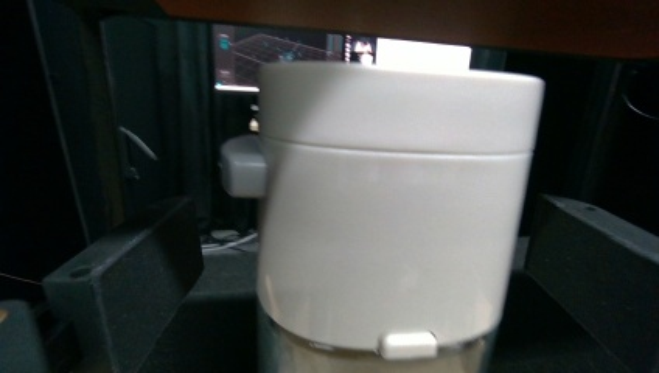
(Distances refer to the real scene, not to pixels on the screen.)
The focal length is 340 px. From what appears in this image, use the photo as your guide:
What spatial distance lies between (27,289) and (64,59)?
0.787m

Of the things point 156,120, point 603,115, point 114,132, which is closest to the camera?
point 114,132

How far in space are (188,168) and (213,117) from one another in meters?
0.325

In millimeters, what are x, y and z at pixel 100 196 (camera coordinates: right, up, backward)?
(-831, -35, -1213)

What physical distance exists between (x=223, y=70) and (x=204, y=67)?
154mm

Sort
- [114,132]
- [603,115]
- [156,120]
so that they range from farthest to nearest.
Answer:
[156,120] > [603,115] > [114,132]

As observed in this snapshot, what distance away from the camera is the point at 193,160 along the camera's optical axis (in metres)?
1.895

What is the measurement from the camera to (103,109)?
25.0cm

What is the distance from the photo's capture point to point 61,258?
3.834ft

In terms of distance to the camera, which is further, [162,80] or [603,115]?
[162,80]

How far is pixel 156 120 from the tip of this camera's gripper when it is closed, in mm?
1858

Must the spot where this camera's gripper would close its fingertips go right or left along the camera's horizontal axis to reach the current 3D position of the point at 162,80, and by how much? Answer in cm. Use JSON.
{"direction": "left", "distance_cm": 88.7}

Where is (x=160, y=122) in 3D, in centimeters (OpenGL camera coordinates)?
(-89.5, 34.4, -178.0)

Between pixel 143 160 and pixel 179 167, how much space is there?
0.446 metres

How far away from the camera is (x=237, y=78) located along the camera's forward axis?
5.629 ft

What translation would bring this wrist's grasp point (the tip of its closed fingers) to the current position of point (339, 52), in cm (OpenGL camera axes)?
(4.1, 70.5, -162.9)

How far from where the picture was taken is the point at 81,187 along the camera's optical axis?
112.8 centimetres

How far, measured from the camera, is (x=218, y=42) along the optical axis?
1.668 metres

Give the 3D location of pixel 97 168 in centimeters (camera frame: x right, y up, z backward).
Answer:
(-82.2, 6.4, -118.3)

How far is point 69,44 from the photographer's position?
1.036m

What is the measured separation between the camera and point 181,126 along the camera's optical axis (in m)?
1.848

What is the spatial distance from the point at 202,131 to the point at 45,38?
3.029 feet

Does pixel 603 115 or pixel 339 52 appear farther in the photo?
pixel 339 52

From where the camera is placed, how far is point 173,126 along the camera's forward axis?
1835 millimetres

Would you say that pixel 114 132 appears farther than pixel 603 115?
No

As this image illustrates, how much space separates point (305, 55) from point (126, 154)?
960 millimetres
